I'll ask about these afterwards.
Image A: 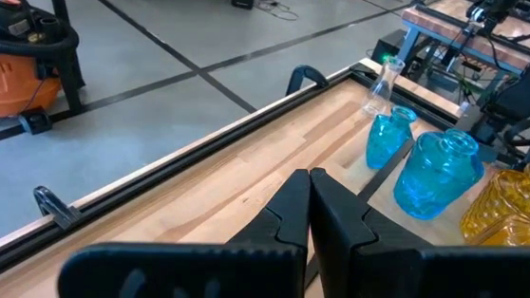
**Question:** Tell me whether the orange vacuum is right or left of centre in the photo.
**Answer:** Left

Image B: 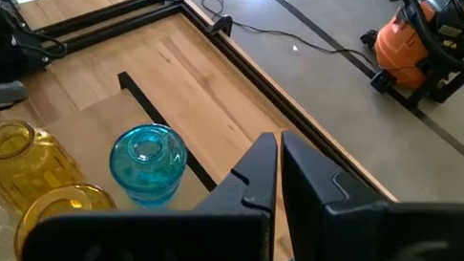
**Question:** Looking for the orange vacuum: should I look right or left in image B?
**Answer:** Right

